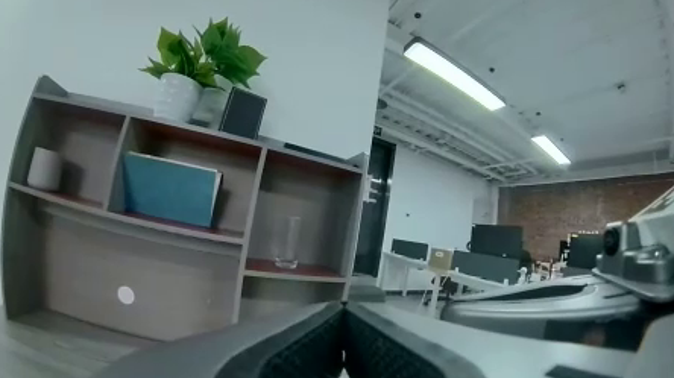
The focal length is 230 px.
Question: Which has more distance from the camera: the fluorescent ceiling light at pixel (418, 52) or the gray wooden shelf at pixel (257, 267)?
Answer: The fluorescent ceiling light

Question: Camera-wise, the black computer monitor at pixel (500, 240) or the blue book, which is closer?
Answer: The blue book

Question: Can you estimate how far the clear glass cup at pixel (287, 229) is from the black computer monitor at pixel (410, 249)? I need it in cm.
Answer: 297.3 cm

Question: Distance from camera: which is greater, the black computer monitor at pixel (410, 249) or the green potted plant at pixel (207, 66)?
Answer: The black computer monitor

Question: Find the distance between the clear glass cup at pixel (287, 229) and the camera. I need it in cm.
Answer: 55.7 cm

